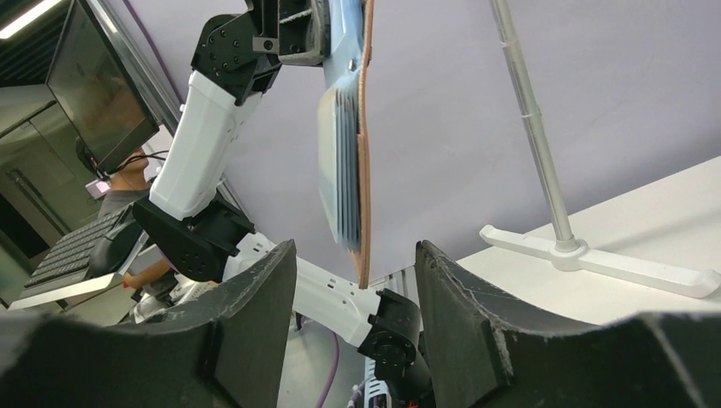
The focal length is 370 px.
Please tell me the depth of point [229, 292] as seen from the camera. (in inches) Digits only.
3.6
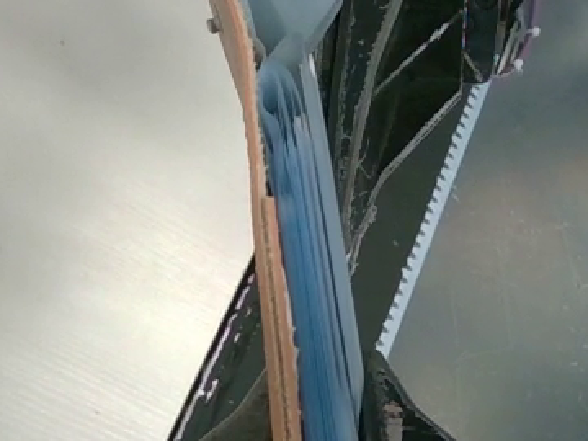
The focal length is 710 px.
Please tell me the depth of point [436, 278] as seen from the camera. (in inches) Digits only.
22.1
